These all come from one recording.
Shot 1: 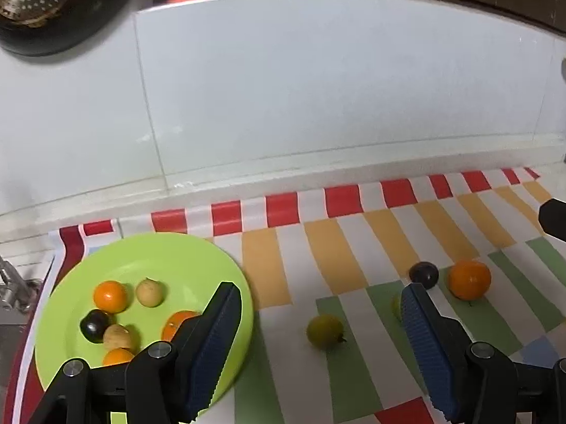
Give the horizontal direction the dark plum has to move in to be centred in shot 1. left
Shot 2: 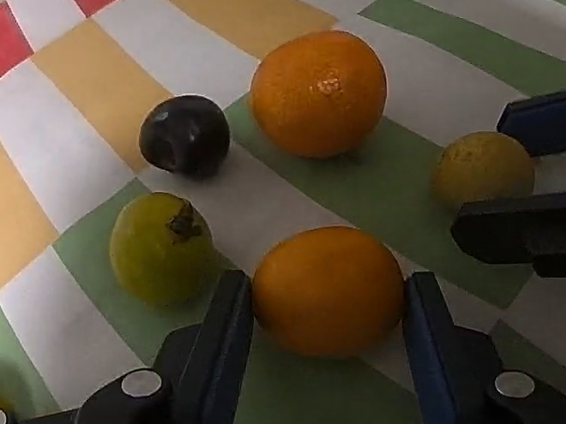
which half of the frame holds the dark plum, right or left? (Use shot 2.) left
